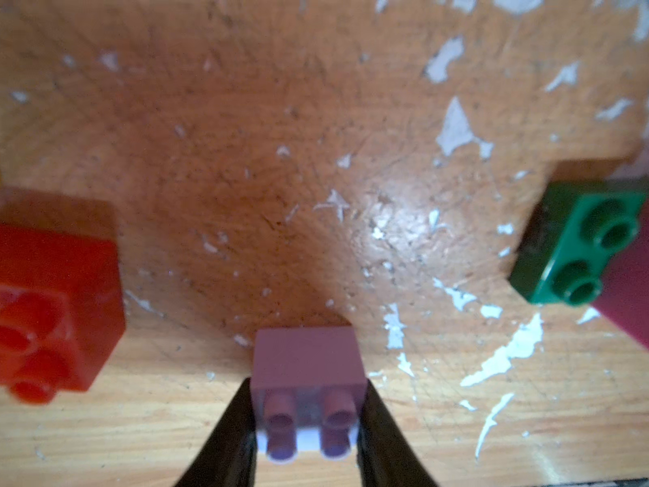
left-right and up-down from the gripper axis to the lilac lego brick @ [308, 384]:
Right by 1 mm, up by 22 mm
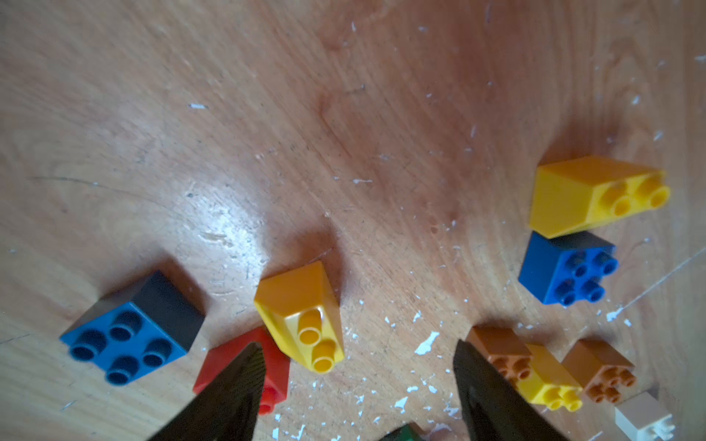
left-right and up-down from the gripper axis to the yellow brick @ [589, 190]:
Right by 92 mm, up by 51 mm
